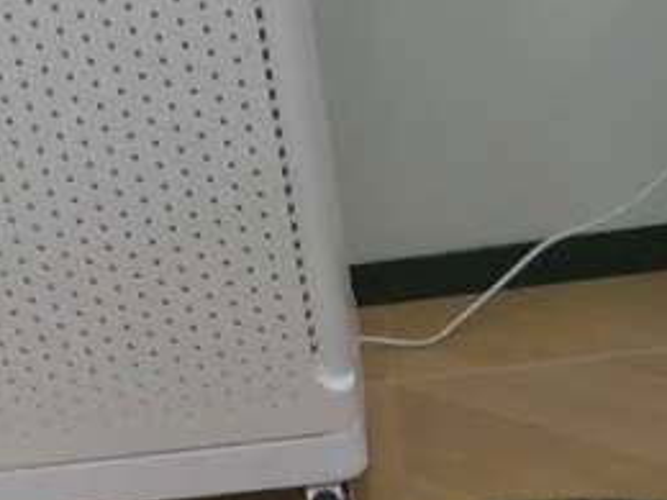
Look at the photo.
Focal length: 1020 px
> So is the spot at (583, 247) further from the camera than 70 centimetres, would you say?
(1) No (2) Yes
2
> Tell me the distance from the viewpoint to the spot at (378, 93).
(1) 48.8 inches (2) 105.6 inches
1
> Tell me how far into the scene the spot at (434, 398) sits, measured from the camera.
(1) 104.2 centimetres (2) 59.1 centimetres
1
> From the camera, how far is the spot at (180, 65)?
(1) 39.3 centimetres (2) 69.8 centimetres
2
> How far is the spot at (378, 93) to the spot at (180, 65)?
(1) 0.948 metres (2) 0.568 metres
2
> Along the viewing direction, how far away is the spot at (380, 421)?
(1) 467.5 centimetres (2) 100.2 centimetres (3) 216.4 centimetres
2
